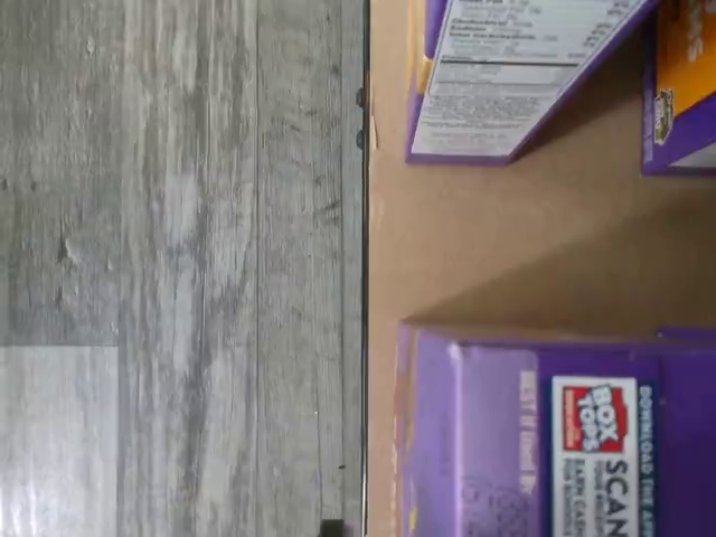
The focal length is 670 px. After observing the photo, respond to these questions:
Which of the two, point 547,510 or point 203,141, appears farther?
point 203,141

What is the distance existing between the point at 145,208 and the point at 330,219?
102 millimetres

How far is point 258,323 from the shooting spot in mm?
373

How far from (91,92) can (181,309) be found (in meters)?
0.131

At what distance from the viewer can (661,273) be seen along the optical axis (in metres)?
0.303

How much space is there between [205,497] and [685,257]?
27.1 cm

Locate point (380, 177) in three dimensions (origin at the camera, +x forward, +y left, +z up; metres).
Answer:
(0.307, -0.006, 0.047)

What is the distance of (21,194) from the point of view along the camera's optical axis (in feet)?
1.234

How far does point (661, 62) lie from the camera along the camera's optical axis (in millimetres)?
277

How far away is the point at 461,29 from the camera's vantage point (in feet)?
0.520

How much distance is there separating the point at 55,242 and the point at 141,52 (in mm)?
116

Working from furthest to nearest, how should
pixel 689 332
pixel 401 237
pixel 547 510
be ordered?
pixel 401 237, pixel 689 332, pixel 547 510

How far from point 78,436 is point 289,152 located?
0.193 meters

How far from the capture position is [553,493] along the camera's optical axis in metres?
0.101

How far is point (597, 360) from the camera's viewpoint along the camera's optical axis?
0.103 meters

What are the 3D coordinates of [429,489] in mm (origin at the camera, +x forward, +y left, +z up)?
(132, -12, -41)

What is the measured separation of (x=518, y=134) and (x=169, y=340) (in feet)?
0.730

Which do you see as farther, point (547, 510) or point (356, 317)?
point (356, 317)

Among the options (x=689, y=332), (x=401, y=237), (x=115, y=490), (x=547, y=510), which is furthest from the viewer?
(x=115, y=490)

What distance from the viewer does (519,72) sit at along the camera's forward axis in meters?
0.185

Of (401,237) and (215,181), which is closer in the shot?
(401,237)

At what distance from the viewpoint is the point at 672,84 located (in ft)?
0.880

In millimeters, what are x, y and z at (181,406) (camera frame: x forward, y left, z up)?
(371, 102, -69)
